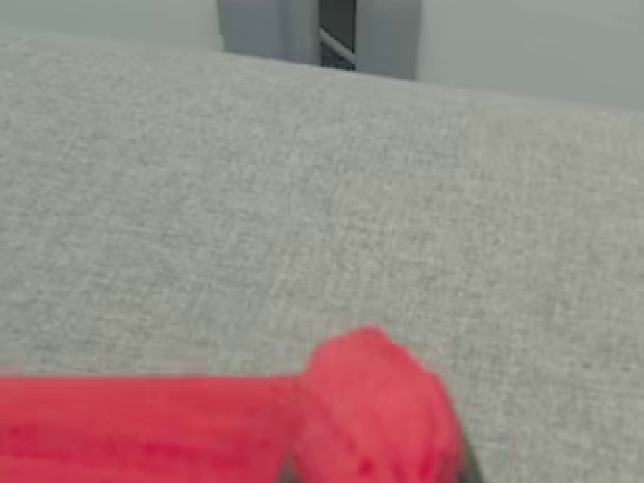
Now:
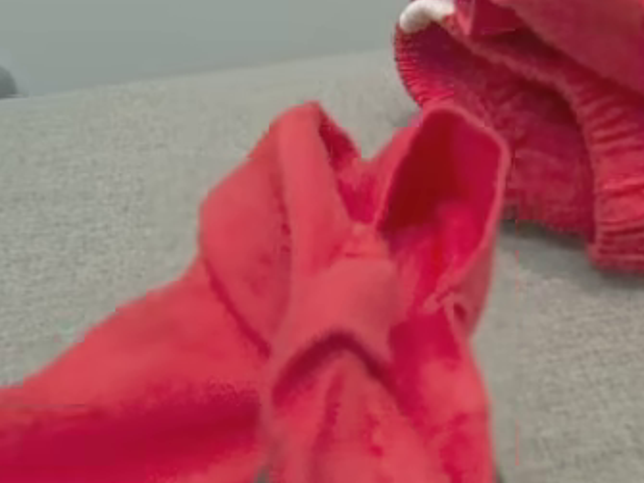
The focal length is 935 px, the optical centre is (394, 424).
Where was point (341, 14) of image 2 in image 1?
out of view
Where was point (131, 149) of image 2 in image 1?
out of view
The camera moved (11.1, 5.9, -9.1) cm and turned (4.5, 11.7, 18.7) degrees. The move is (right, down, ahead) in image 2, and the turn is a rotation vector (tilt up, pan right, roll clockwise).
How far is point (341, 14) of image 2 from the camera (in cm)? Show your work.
Same point in image 1: out of view, so can't triangulate
Estimated depth ~ 68.0 cm
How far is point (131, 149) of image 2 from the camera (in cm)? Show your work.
Same point in image 1: out of view, so can't triangulate
Estimated depth ~ 29.5 cm
